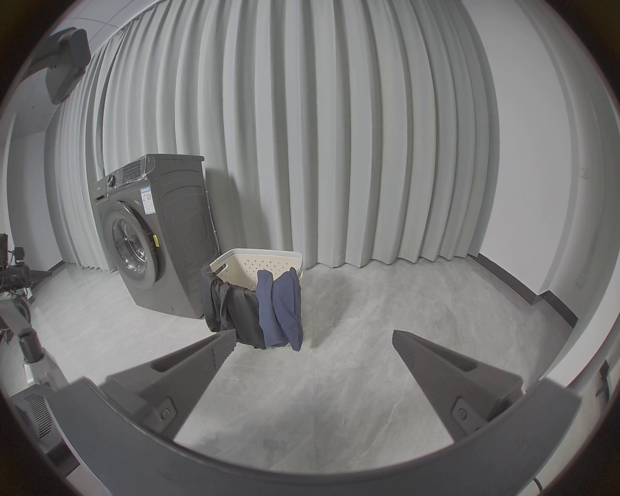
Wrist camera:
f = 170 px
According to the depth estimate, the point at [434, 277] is 107cm from the camera.
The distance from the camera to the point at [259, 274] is 54cm.
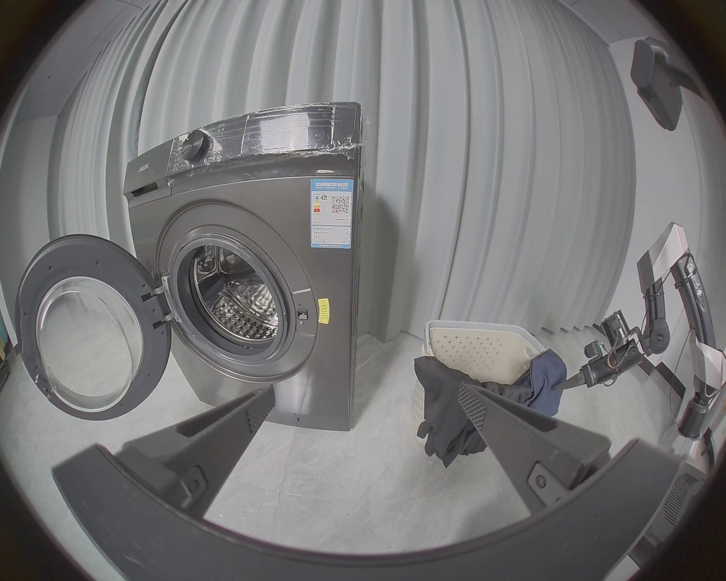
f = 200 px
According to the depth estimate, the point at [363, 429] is 58cm from the camera.
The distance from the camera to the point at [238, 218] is 30cm.
